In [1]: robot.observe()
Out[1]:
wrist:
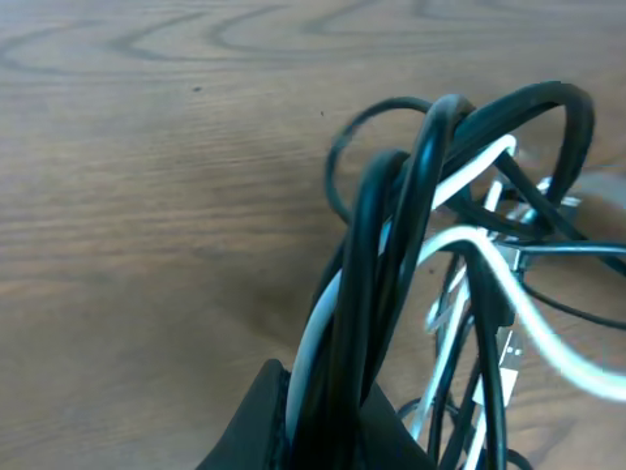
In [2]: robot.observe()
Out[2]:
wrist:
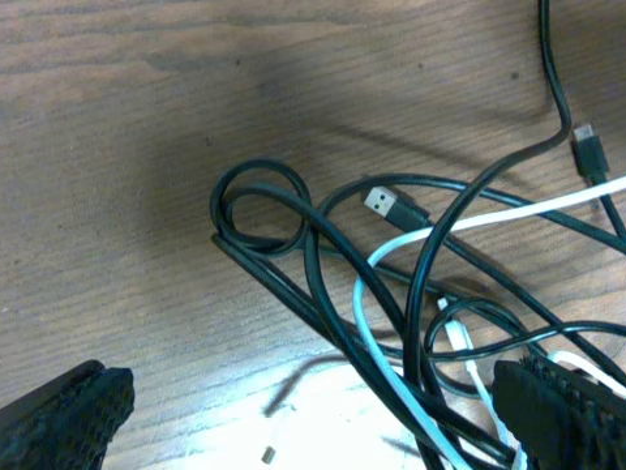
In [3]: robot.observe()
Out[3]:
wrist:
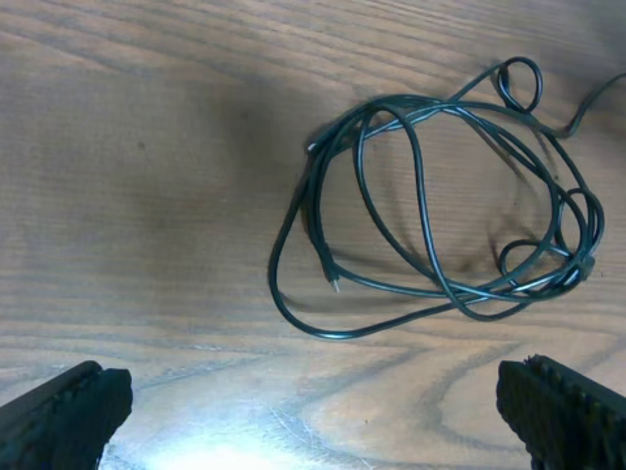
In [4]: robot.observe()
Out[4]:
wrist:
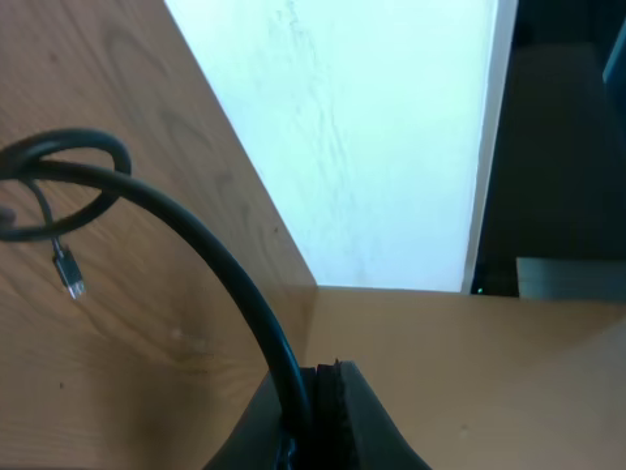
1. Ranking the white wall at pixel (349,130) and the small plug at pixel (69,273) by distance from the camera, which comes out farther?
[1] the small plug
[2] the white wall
2
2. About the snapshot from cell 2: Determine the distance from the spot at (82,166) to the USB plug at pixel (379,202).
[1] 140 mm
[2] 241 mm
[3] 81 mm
1
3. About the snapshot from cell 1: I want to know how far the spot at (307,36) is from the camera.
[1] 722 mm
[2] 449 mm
2
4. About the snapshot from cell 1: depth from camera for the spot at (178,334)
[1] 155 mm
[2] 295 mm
2
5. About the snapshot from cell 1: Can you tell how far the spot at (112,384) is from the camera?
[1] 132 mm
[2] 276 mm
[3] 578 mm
2
